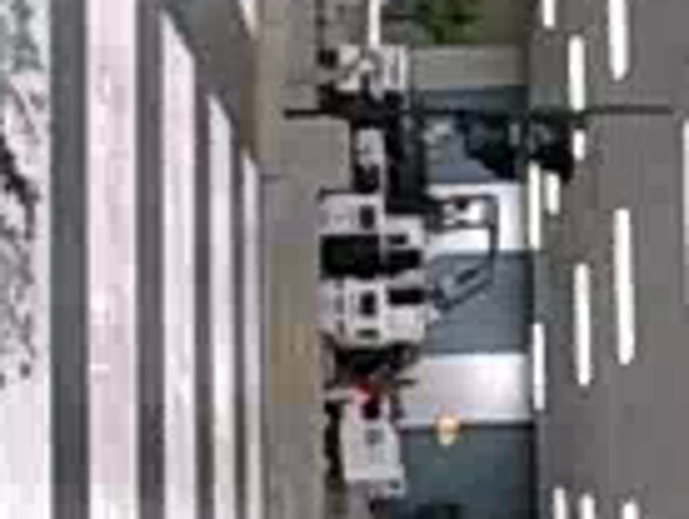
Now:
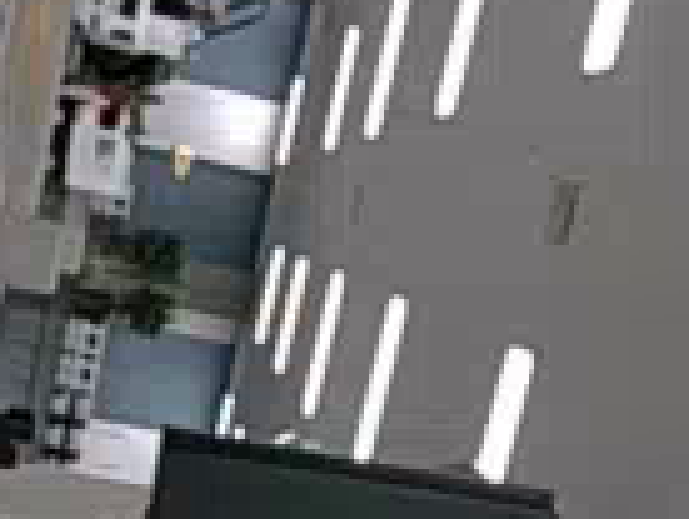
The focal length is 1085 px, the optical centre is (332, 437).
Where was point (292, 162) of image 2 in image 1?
[551, 404]
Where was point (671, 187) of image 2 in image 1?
out of view
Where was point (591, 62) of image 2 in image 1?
out of view
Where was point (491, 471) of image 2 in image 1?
out of view
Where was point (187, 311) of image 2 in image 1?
out of view
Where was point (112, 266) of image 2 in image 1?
out of view
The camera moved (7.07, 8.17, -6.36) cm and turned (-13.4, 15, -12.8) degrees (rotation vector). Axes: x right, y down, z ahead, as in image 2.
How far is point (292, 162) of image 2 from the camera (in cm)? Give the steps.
In image 1: (551, 404)
Lens distortion: small
Without the rotation = (551, 404) rotated by (13.4, -15, 12.8) degrees = (298, 166)
Shift in x = 298 - 292 = 6 px, too small to triangulate
Depth by eye: about 1079.1 cm
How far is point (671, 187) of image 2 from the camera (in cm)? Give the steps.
In image 1: out of view, so can't triangulate
Depth by eye: about 345.0 cm
